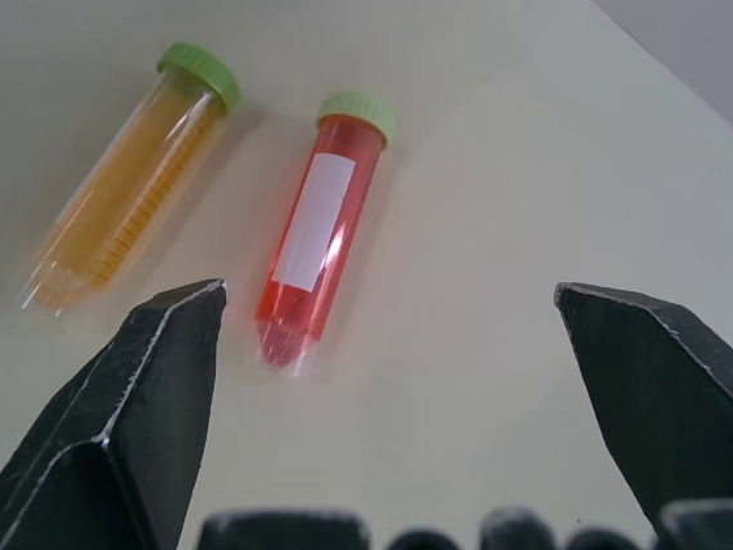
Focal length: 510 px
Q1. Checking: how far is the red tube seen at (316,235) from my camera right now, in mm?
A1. Around 207 mm.

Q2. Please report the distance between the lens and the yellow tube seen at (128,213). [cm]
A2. Close to 19.8 cm.

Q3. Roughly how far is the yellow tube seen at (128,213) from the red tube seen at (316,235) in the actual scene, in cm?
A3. Estimated: 7.4 cm.

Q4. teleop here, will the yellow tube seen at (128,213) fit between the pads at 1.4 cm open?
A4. No.

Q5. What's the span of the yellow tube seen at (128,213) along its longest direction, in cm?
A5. 12.0 cm.

